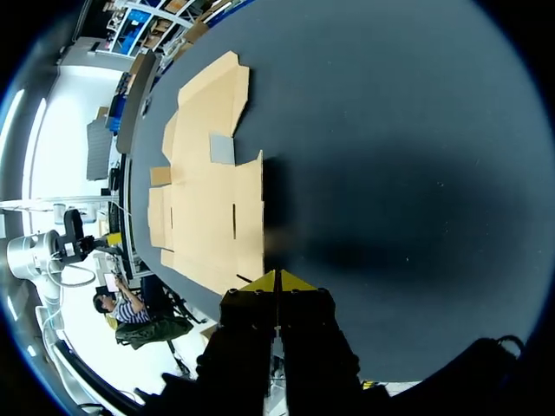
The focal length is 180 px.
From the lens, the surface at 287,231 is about 0.181m away.
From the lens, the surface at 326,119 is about 0.154m away.
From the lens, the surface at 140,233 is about 0.490m away.
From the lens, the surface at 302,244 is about 0.172m away.
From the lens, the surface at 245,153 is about 0.209m away.
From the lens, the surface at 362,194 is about 0.141m away.
